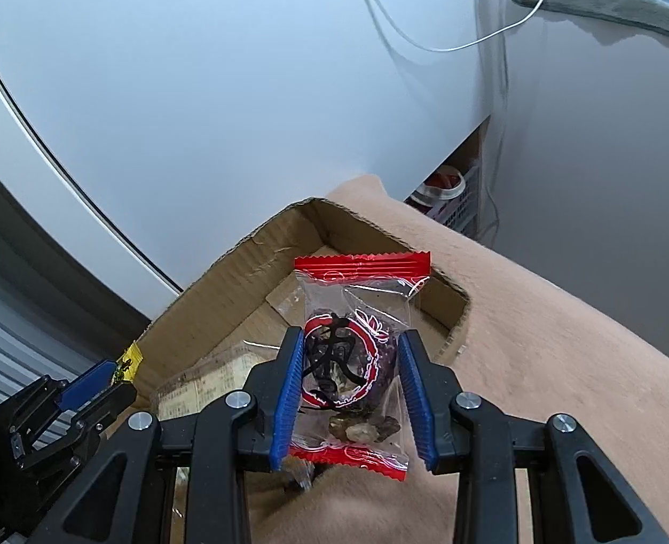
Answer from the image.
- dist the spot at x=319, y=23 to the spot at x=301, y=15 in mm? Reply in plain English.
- As the crow flies, the spot at x=319, y=23 to the spot at x=301, y=15 is 22 millimetres.
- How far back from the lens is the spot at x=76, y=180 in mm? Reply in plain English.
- From the viewpoint of this photo, the spot at x=76, y=180 is 182 millimetres away.
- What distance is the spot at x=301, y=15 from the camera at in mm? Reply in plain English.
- Judging by eye, the spot at x=301, y=15 is 231 millimetres from the camera.
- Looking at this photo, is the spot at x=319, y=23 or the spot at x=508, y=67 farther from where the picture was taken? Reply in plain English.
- Measured from the camera, the farther of the spot at x=319, y=23 and the spot at x=508, y=67 is the spot at x=508, y=67.
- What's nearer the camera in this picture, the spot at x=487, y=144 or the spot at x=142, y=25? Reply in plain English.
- Checking the spot at x=487, y=144 against the spot at x=142, y=25, the one with less depth is the spot at x=142, y=25.
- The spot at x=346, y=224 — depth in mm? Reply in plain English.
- The spot at x=346, y=224 appears at a camera distance of 254 millimetres.
